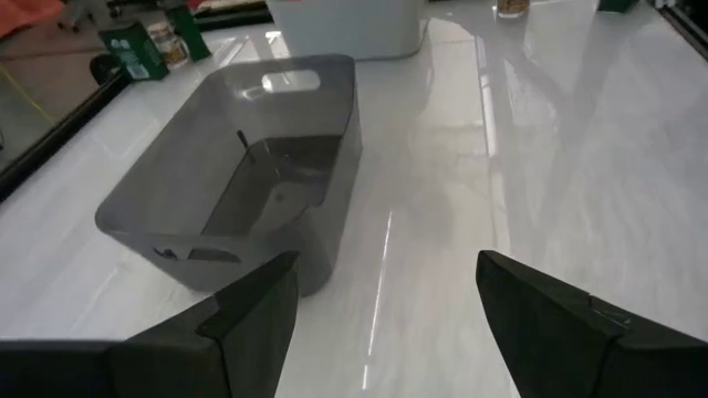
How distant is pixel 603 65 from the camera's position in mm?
369

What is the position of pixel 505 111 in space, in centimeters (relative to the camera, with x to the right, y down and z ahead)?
(14.3, -8.9, 34.6)

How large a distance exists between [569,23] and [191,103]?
1.462 feet

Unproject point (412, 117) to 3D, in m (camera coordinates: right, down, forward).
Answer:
(0.056, -0.087, 0.365)

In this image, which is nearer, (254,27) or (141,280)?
(141,280)

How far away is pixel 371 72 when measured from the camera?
0.439 meters

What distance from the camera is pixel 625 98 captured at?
1.076 feet

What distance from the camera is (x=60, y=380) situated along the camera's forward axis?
0.036 metres

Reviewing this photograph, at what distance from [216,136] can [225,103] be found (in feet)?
0.108

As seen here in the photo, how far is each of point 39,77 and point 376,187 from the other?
154.09 inches

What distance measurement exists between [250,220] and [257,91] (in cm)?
12.3

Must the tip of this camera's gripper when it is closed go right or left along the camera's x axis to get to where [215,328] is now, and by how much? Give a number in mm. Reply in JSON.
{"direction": "left", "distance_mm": 35}

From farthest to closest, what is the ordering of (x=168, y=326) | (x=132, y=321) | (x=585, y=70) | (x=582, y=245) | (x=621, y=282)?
(x=585, y=70)
(x=132, y=321)
(x=582, y=245)
(x=621, y=282)
(x=168, y=326)

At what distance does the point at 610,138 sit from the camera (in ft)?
0.981

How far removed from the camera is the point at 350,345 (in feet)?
0.726

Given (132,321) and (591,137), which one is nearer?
(132,321)

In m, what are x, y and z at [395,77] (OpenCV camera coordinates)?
(0.045, -0.148, 0.422)

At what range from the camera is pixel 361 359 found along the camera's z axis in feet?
0.704

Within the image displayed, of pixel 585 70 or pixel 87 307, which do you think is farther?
pixel 585 70

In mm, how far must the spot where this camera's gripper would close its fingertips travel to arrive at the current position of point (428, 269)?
146

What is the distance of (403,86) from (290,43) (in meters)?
0.170

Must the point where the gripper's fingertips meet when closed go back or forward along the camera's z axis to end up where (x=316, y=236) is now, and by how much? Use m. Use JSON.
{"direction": "forward", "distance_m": 0.106}

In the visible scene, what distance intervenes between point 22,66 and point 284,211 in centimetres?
430.7

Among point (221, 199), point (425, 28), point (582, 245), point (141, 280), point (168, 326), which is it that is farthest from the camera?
point (425, 28)

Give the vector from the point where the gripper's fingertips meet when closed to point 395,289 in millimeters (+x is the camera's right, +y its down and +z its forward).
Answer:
(16, 39, 133)

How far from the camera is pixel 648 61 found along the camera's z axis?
36.0cm

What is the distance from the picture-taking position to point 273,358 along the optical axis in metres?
0.084
